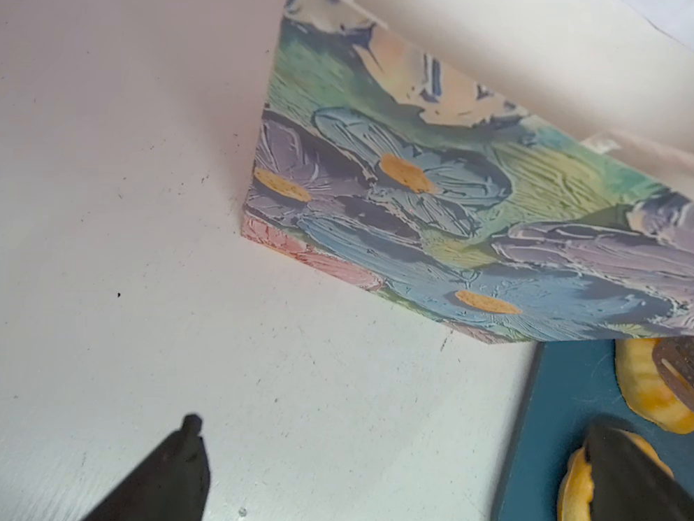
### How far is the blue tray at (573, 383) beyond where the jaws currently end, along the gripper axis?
8.4 in

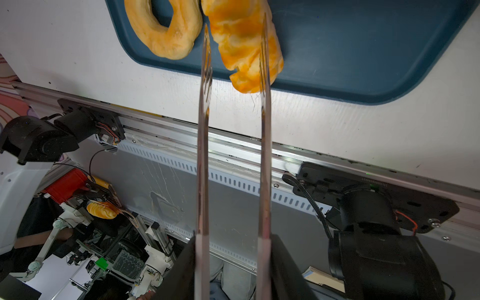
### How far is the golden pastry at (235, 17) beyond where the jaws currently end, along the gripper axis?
5.0 in

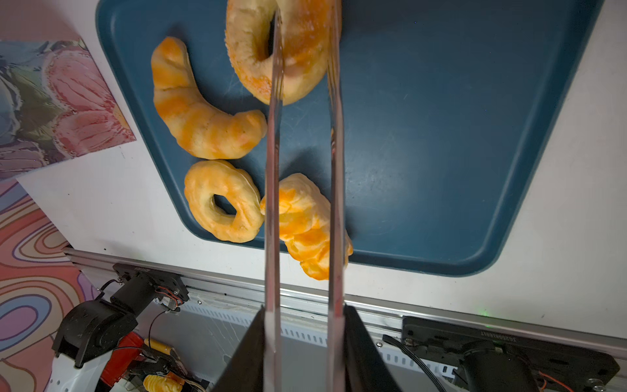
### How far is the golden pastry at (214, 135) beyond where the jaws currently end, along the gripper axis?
5.5 in

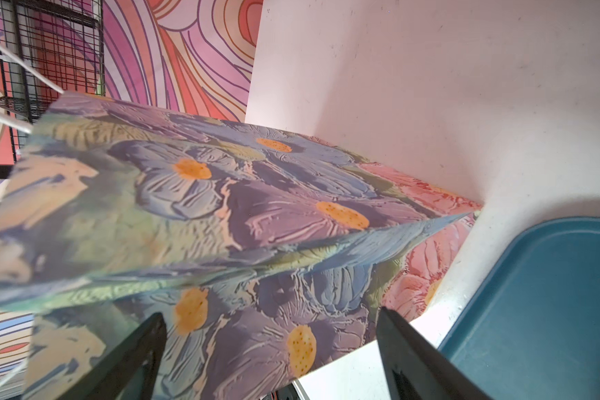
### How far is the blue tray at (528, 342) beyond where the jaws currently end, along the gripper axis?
1.5 in

